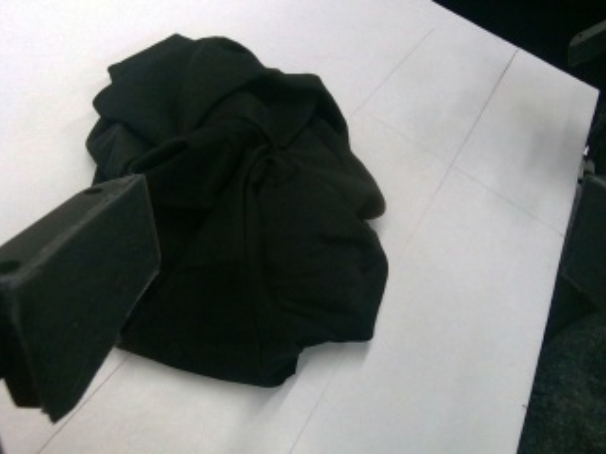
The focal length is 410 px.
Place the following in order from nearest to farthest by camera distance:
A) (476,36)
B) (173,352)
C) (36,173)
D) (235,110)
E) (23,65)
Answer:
(173,352), (235,110), (36,173), (23,65), (476,36)

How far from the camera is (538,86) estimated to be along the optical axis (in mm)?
428

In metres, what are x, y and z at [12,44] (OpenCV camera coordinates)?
(-0.208, -0.132, 0.309)

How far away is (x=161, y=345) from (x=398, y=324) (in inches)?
5.19

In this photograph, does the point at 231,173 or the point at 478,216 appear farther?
the point at 478,216

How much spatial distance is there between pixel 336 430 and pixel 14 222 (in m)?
0.205

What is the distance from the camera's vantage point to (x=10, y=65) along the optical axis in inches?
11.71

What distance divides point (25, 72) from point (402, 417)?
13.06 inches

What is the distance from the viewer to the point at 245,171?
0.214m

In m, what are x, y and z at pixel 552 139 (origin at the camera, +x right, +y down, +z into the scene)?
(0.245, -0.087, 0.384)

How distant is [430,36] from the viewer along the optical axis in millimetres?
439

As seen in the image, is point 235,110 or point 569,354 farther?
point 569,354

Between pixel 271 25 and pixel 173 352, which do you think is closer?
pixel 173 352

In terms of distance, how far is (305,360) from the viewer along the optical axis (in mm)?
222

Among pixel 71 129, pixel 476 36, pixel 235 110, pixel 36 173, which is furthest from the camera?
pixel 476 36

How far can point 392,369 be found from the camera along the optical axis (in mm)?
227

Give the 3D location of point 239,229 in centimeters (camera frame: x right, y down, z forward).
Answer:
(-3.0, 0.1, 19.7)

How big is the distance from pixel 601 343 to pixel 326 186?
232 millimetres

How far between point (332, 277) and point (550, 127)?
0.319 metres

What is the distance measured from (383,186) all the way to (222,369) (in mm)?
173

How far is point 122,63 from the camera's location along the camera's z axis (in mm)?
287

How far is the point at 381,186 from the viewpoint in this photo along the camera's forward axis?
30.3 cm

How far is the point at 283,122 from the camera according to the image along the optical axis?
10.96 inches
